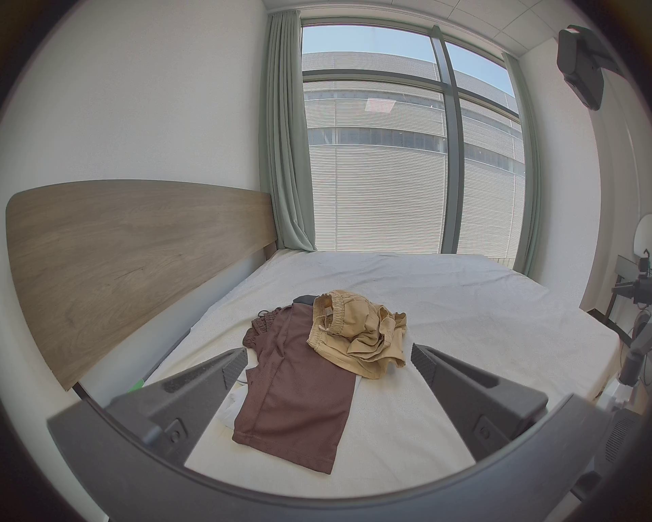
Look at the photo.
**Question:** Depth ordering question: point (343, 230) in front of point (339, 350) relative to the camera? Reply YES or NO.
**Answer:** NO

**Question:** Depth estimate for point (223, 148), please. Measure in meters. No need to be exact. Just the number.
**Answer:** 0.8

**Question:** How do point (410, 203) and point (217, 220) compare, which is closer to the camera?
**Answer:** point (217, 220)

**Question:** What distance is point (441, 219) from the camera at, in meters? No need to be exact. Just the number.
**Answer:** 1.5

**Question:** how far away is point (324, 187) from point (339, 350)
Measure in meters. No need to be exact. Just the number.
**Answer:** 1.3

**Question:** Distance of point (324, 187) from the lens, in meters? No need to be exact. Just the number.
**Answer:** 1.4

